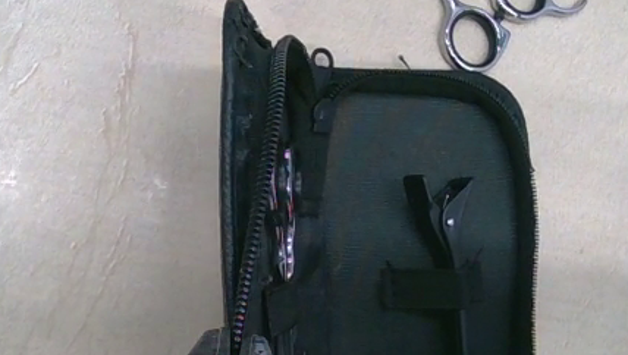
1. what's the real distance the surface at [181, 279] to the surface at [0, 165]
75 millimetres.
2. How much is the distance from the surface at [330, 192] to the surface at [276, 19]?
70 millimetres.
3. Let me check the distance from the surface at [53, 253] to the surface at [190, 28].
96 millimetres.
4. Is distance camera to the surface at [181, 279] smaller than 600 millimetres? (yes/no)
Yes.
5. what is distance of the surface at [330, 192] to the camera
245 millimetres.
6. From the camera, how far is the surface at [578, 159]?
285 millimetres.
7. Depth reading at the surface at [53, 253]?
216 millimetres.
